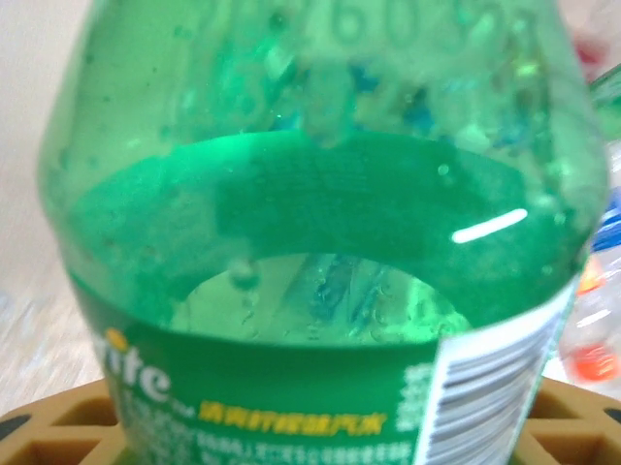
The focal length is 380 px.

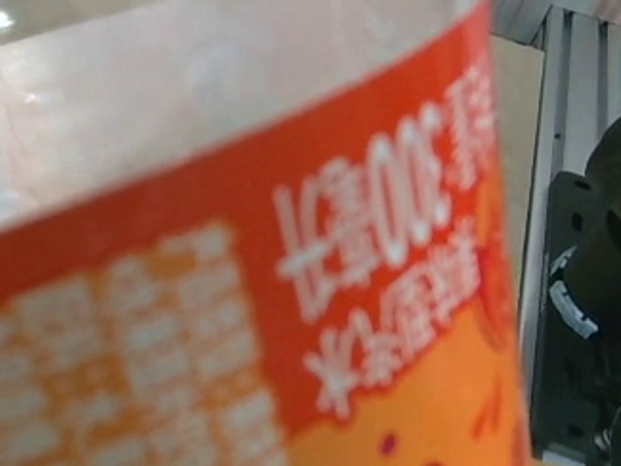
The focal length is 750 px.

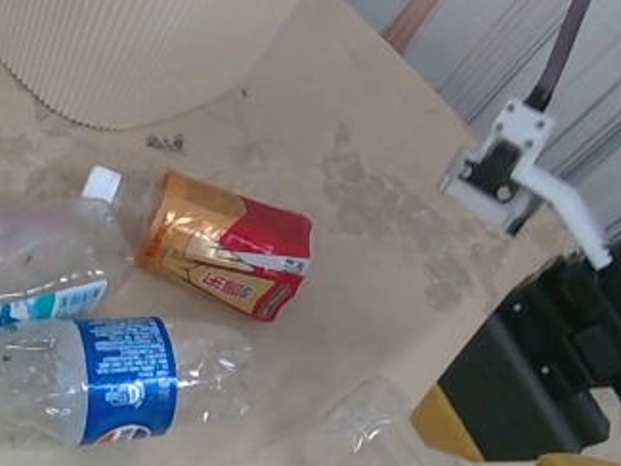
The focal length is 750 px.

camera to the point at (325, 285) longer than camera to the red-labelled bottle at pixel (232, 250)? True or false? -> True
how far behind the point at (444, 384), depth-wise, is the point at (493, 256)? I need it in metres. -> Estimated 0.302 m.
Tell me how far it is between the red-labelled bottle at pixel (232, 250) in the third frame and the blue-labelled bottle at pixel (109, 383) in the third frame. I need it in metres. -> roughly 0.110 m
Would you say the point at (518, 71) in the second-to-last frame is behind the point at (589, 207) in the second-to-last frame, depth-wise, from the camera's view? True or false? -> True
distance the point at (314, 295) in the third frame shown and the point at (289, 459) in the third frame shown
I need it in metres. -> Around 0.116 m.
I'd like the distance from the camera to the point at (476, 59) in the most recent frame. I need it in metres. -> Looks like 0.765 m.
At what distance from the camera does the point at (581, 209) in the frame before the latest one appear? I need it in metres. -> Estimated at 0.490 m.
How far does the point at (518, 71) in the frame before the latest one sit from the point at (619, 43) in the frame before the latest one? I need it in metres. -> Roughly 0.115 m in a straight line.
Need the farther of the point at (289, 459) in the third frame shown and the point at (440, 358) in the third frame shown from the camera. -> Probably the point at (440, 358) in the third frame shown.
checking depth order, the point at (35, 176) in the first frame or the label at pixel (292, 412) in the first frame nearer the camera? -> The label at pixel (292, 412) in the first frame is nearer.
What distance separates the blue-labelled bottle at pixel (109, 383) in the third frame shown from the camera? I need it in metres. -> About 0.315 m from the camera.
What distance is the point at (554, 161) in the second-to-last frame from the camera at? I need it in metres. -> Close to 0.526 m.
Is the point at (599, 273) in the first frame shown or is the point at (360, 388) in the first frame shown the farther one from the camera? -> The point at (599, 273) in the first frame shown is deeper.
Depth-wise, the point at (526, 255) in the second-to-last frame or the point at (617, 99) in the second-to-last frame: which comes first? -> That would be the point at (526, 255) in the second-to-last frame.
